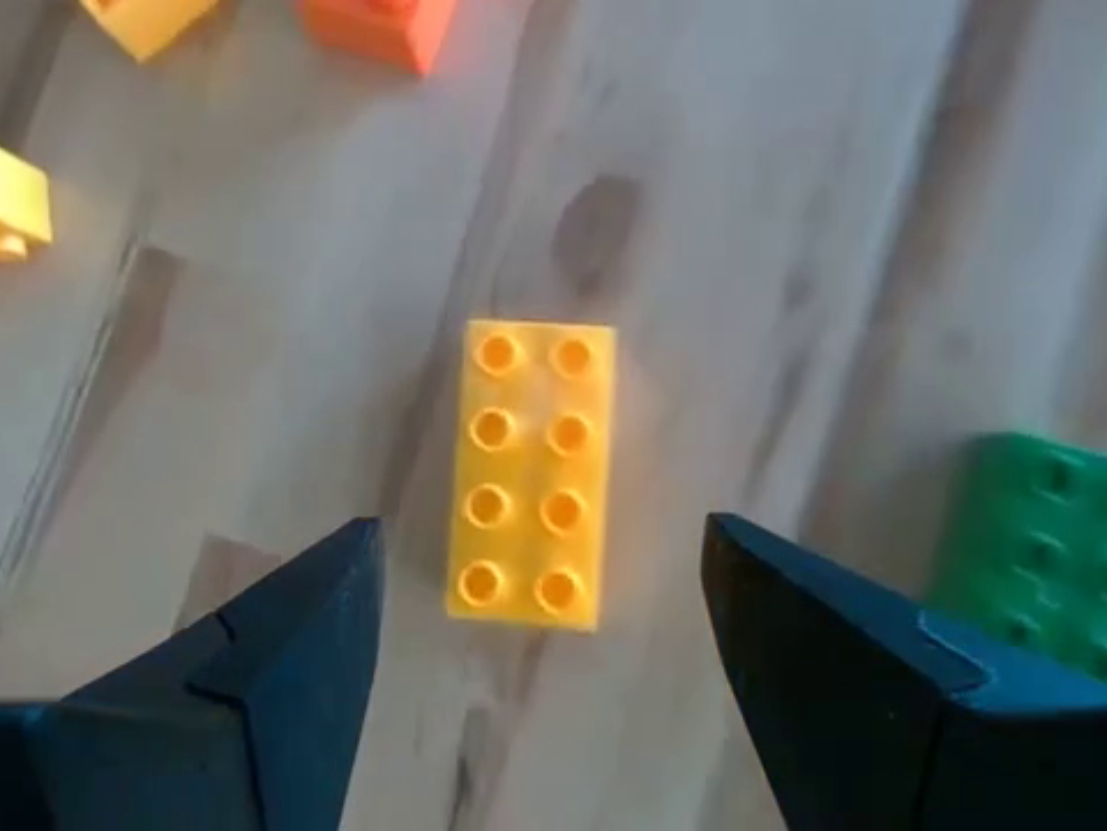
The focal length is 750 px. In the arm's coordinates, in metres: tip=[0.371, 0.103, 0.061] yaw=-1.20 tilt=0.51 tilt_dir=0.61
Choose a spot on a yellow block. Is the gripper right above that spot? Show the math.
Yellow block: pixel (533, 472)
Where the gripper would land: (561, 537)
Gap right in the image ≈ -0.006 m
Gap up in the image ≈ 0.014 m
Image right, in the arm's axes = (cos(yaw), sin(yaw)) = (cos(-1.20), sin(-1.20)) = (0.362, -0.932)
Image up, in the arm's axes = (-sin(yaw), cos(yaw)) = (0.932, 0.362)
Move = gap right × image right + gap up × image up = -0.006 × (0.362, -0.932) + 0.014 × (0.932, 0.362) = (0.011, 0.011) m
Goal = tip + move = (0.371, 0.103) + (0.011, 0.011) = (0.382, 0.114) m
Distance to move = √(0.011² + 0.011²) = 0.016 m
Lined up (within 0.02 m)? 0.016 < 0.02, so yes
